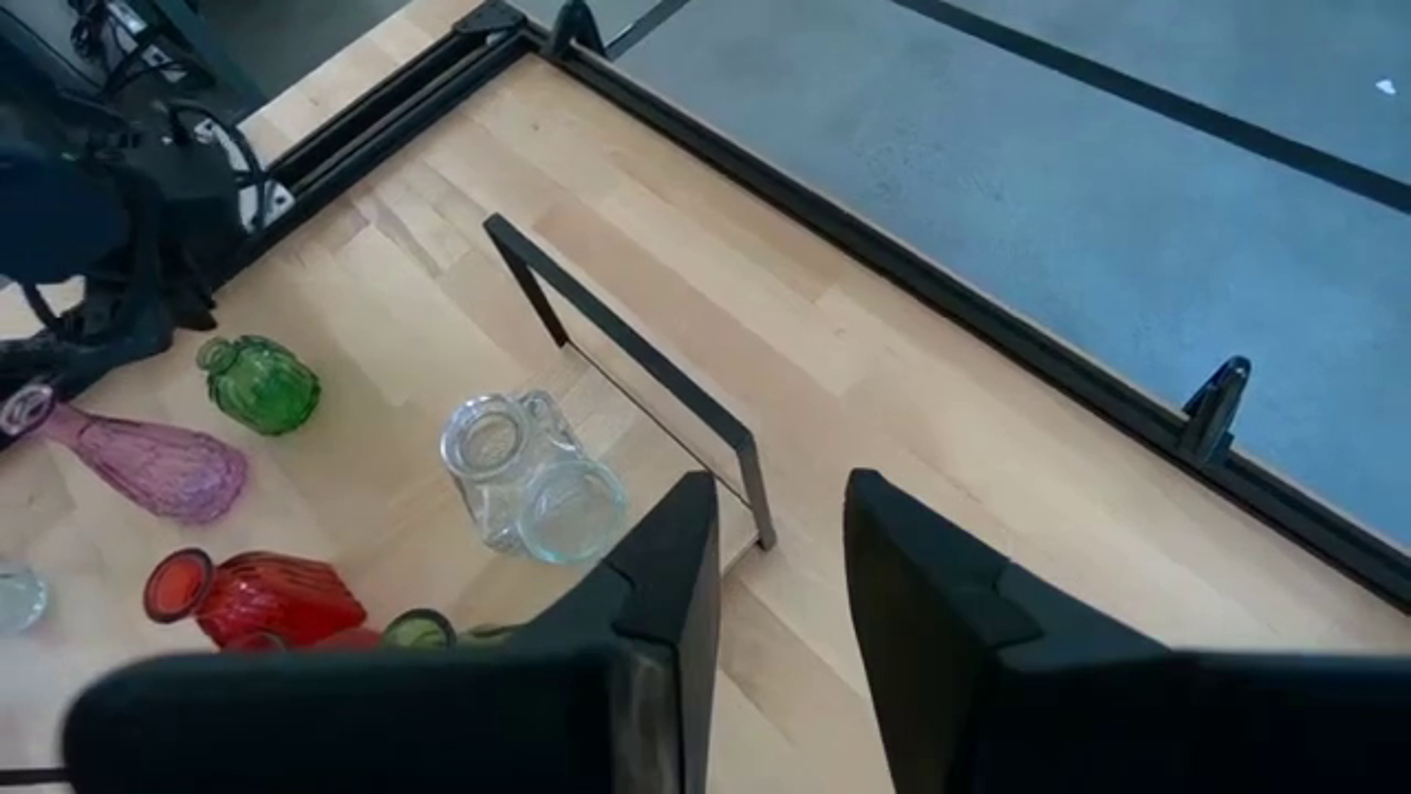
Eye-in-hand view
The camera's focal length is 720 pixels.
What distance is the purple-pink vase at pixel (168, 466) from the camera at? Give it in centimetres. 50.8 cm from the camera.
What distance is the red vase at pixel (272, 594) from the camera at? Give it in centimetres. 38.5 cm from the camera.
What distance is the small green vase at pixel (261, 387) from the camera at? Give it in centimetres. 53.9 cm from the camera.
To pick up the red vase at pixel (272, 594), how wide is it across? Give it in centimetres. Something like 4.7 cm.
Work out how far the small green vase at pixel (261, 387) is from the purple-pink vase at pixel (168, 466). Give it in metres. Approximately 0.081 m.
